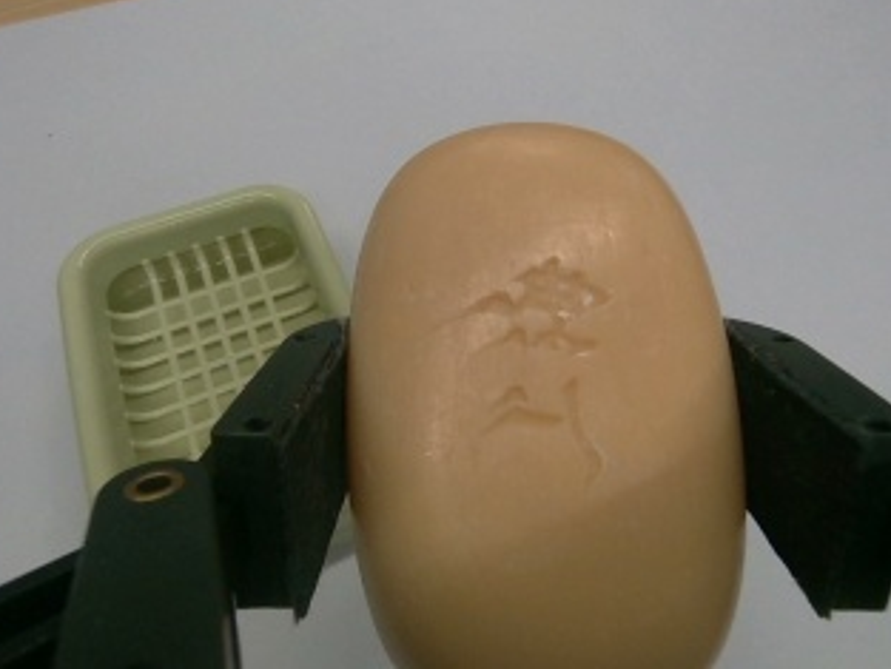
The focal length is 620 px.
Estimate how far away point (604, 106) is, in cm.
29.2
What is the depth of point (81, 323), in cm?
19.1
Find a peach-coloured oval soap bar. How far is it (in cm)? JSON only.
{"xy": [547, 448], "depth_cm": 7.4}
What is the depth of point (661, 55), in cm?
31.3
